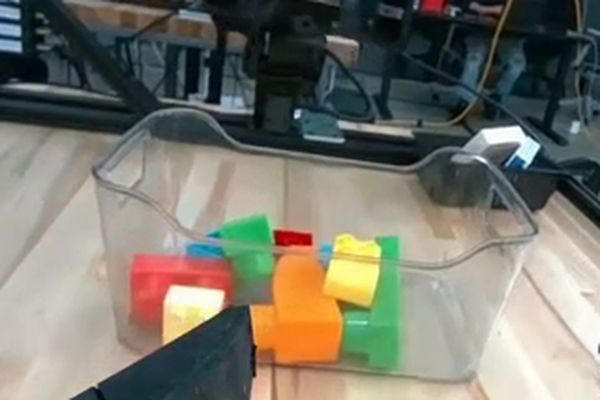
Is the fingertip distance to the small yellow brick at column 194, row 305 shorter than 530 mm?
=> Yep.
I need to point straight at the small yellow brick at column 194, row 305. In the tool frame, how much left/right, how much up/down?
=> Left: 119 mm, then down: 106 mm.
